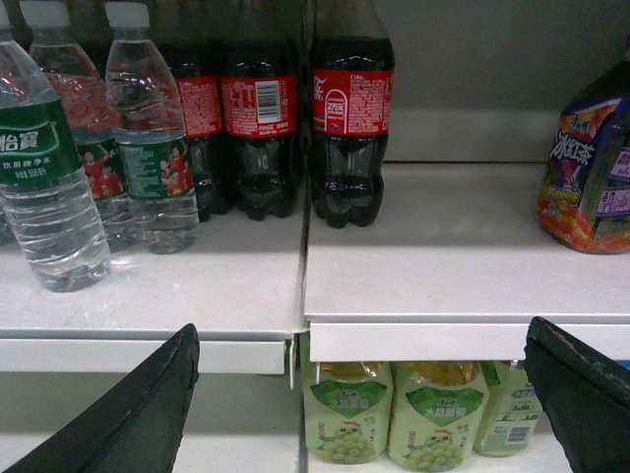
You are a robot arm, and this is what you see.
Determine the distance from the purple drink pack @ (591, 172) to the surface at (83, 355). (in cm) Just the number. (Use 'none' if it's out of view.)
46.5
how much farther is the surface at (308, 441) compared to the surface at (200, 305)
(in cm) Just the number.
12.7
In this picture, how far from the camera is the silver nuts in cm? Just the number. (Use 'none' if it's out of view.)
none
